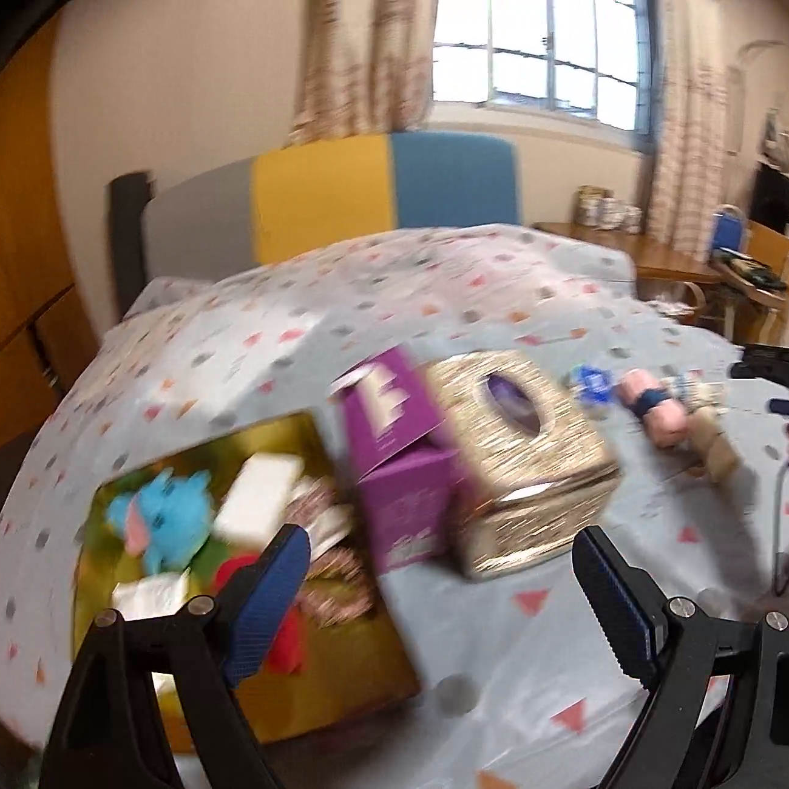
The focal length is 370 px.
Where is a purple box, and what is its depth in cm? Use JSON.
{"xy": [404, 459], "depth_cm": 21.8}
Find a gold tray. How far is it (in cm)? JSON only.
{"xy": [357, 669], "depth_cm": 21.7}
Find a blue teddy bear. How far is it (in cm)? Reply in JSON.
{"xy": [161, 521], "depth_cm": 23.9}
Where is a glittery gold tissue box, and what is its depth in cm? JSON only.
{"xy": [542, 472], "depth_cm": 23.5}
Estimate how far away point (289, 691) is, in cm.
19.8
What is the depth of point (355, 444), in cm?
22.4
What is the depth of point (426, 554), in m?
0.286
